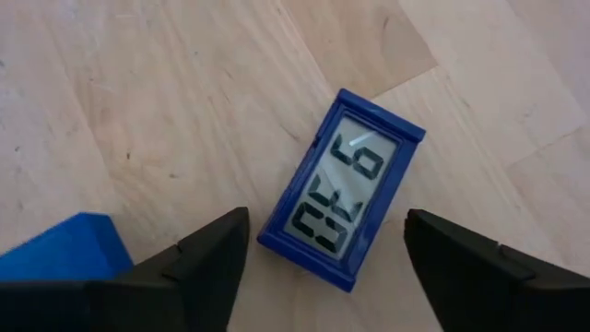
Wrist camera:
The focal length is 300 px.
Prompt: What lateral offset do the fingertips have to make up to be aligned with the blue block at (64, 249)?
Response: left by 8 cm

Prompt: What's the distance from the claw tips to the small blue digital clock at (346, 199)?
Response: about 1 cm

